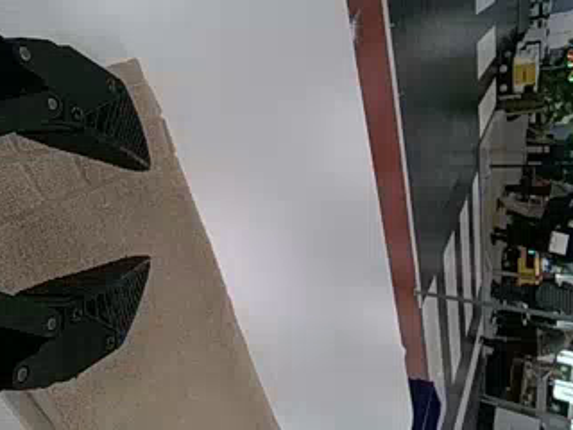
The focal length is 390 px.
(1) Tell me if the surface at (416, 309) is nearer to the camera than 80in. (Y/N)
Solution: N.
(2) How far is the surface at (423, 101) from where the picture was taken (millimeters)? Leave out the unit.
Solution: 3645
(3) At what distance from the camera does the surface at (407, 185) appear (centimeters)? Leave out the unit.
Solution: 335.6
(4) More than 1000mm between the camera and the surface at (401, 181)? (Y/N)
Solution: Y.
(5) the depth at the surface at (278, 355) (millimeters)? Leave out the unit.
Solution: 483
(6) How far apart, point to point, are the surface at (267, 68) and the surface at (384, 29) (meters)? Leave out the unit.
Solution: 2.715
